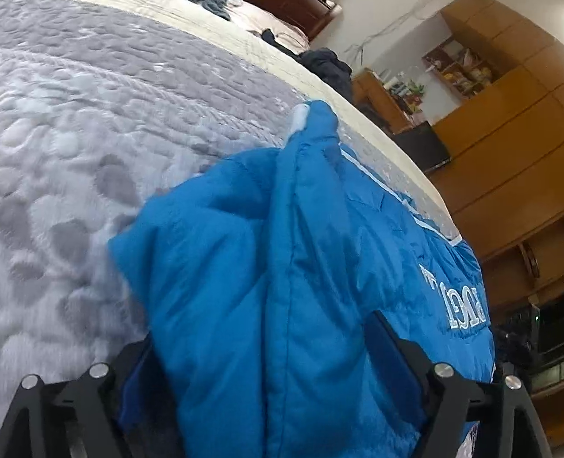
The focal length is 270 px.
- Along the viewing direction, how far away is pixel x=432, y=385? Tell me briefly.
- About 64 millimetres from the camera.
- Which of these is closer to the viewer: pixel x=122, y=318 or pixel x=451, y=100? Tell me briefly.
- I'd say pixel x=122, y=318.
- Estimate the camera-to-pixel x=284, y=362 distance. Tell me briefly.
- About 80 millimetres from the camera.
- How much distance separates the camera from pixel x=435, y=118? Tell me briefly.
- About 2514 millimetres.
